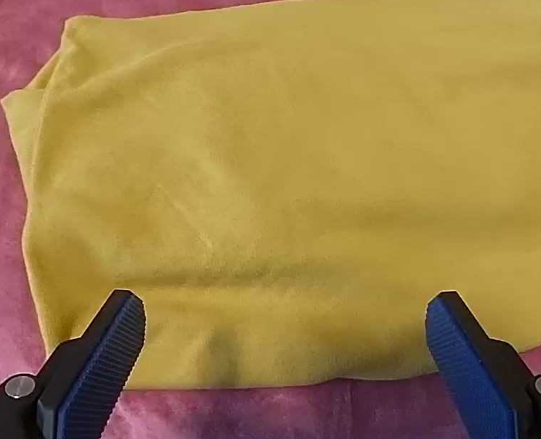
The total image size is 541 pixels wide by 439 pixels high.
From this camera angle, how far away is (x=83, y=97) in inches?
8.97

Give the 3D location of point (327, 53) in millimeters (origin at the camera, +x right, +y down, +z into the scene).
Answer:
(32, -94, 237)

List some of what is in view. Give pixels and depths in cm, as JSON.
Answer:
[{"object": "yellow garment", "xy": [342, 165], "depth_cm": 20.8}]

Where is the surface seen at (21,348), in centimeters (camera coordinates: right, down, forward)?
(-13.4, 7.3, 20.7)

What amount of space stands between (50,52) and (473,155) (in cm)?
28.8

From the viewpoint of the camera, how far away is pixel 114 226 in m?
0.200

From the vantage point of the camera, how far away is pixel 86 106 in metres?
0.226

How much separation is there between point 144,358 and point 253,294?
6.1cm

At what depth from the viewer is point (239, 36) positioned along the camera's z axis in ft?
0.807

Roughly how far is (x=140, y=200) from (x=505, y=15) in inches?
9.88

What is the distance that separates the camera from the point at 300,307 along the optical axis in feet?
0.629

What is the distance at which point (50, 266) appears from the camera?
195 millimetres

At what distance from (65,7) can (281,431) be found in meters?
0.331

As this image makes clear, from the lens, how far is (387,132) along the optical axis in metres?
0.215

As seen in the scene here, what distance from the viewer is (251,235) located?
0.642 ft
